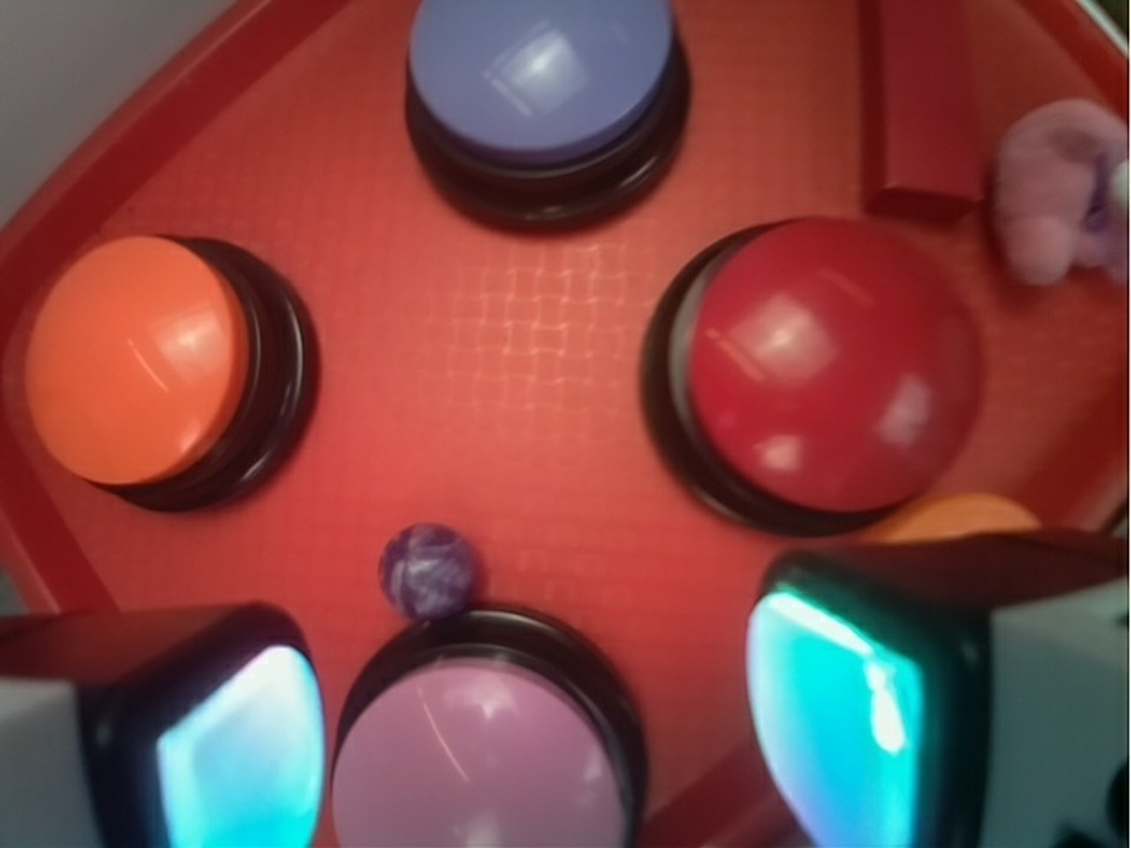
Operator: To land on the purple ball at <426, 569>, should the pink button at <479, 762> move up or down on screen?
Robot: up
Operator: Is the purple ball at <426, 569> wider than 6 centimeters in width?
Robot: no
